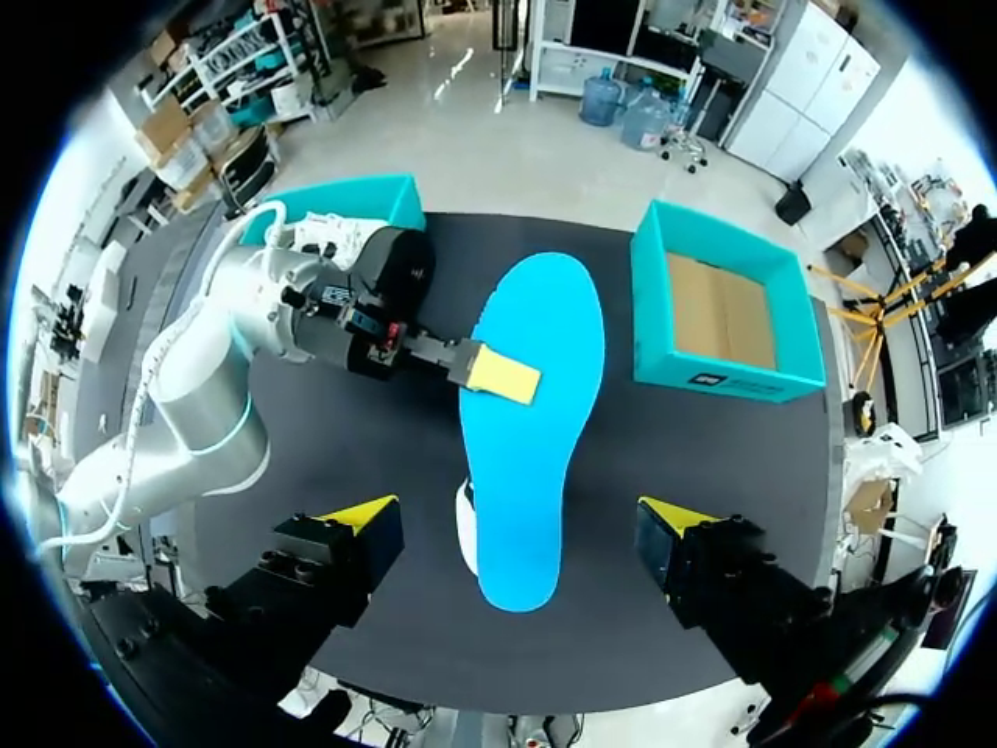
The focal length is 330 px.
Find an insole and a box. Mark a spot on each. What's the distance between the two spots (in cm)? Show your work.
Insole: at (541, 318), depth ≈ 20.9 cm
Box: at (736, 334), depth ≈ 56.4 cm
Difference across the image ≈ 43.4 cm
Depth difference = 56.4 − 20.9 = 35.5 cm
Total distance = √(difference across the image² + depth difference²) = √(43.4² + 35.5²) = 56.1 cm
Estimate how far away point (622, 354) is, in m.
0.546
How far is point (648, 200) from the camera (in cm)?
163.7
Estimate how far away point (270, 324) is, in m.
0.199
